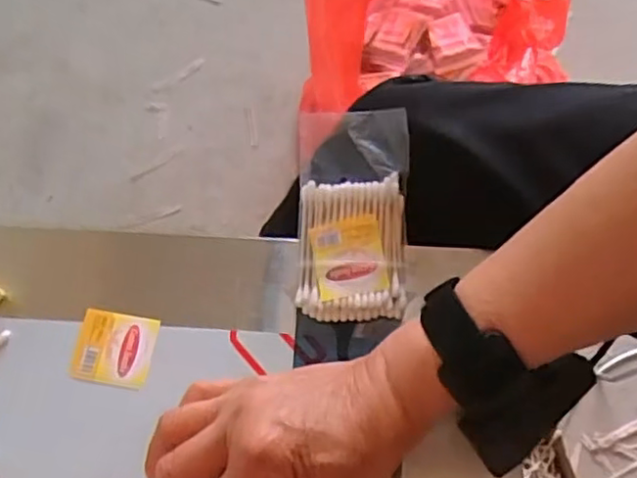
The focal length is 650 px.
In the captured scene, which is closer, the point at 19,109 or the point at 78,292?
the point at 78,292

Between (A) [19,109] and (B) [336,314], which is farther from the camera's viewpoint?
(A) [19,109]

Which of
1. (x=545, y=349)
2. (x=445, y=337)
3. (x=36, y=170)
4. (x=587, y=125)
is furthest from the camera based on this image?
(x=36, y=170)

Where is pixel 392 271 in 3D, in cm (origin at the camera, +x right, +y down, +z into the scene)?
(4.2, 1.9, 36.9)

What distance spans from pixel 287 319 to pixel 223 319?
37mm

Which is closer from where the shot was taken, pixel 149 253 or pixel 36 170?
pixel 149 253

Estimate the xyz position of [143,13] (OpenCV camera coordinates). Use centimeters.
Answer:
(-27.6, -35.5, 102.7)

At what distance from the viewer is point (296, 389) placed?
319mm

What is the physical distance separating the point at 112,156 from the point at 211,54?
0.768 ft

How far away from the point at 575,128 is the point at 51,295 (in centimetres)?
31.5

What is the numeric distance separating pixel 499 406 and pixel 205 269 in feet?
0.589

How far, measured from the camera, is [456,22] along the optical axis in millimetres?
813

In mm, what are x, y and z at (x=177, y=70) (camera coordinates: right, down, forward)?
(-217, -260, 1004)

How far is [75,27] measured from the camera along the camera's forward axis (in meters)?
1.016

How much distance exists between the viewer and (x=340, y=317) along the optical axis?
0.369 metres

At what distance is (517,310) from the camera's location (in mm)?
286

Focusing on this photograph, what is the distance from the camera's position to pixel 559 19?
0.749 meters

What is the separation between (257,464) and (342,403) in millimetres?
49

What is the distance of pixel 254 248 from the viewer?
38.9 centimetres

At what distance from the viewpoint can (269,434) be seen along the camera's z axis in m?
0.291

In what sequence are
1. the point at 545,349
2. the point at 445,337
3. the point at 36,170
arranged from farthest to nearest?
the point at 36,170 → the point at 445,337 → the point at 545,349

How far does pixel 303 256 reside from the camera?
37.6cm

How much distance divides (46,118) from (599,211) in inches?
34.14
